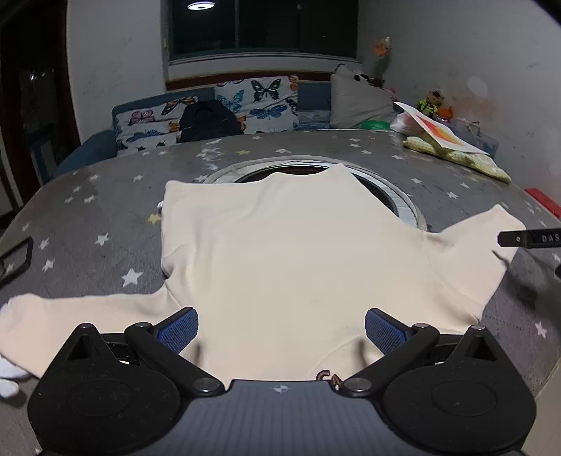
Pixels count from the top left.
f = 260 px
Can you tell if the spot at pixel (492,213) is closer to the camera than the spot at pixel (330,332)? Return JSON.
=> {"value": false}
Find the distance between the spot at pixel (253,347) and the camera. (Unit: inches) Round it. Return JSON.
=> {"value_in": 7}
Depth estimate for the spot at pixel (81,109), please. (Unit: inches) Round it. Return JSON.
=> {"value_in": 54}
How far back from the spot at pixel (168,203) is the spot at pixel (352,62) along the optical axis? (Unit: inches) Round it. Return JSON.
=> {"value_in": 79}
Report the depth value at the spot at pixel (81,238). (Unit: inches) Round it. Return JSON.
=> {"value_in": 11}
